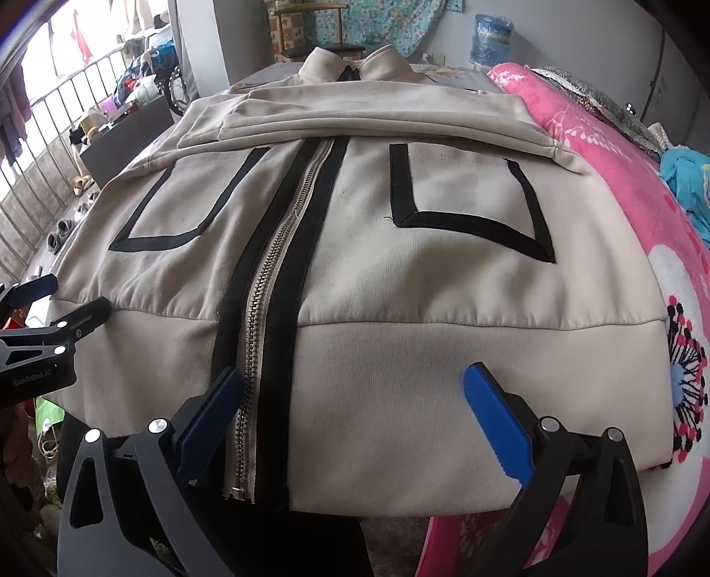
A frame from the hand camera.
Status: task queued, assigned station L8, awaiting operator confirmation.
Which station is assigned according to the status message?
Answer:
Station L8
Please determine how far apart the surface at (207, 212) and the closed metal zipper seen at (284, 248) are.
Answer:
Roughly 8.1cm.
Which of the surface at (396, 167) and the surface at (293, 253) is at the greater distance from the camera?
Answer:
The surface at (396, 167).
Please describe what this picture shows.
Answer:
A beige jacket with black trim and a front zipper is spread out before a pair of black grippers with blue pads, with colourful bedding beside it and a balcony railing at the left.
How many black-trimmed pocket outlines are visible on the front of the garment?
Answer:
Two outlines
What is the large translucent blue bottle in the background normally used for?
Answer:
It is normally used for storing and dispensing drinking water.
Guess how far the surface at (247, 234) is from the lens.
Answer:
Roughly 15.4cm.
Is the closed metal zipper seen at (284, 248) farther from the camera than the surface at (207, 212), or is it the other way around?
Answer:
The surface at (207, 212).
